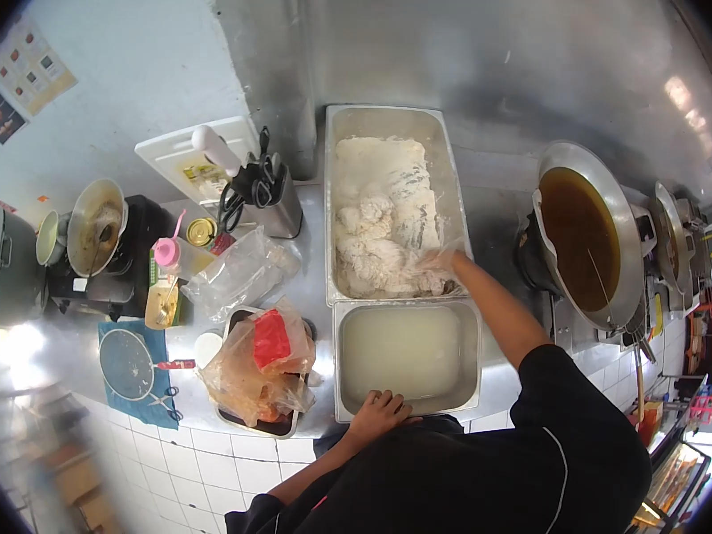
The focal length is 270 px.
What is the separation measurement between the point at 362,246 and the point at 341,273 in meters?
0.08

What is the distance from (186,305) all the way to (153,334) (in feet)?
0.47

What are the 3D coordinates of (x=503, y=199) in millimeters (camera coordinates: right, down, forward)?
(454, -206, 734)

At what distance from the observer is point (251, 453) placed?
1.29 meters

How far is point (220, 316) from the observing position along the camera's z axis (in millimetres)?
620

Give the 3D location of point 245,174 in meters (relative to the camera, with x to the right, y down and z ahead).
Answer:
(-0.201, -0.169, 0.449)

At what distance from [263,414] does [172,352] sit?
1.230 feet

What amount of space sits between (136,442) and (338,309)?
2.11 meters

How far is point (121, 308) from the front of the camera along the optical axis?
22.88 inches

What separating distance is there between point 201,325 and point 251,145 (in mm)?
497

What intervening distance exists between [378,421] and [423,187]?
0.63m

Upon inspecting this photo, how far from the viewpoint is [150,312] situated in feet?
1.97

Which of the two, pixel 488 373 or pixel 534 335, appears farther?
pixel 488 373

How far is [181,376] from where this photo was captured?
1.998ft

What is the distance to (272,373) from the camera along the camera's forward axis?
0.44 metres

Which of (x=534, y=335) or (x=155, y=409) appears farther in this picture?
(x=155, y=409)

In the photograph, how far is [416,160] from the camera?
2.555ft

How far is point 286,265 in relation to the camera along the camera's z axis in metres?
0.66

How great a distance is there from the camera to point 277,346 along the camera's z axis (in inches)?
18.77

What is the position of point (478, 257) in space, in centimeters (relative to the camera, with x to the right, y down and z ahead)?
(36.7, -2.9, 76.2)
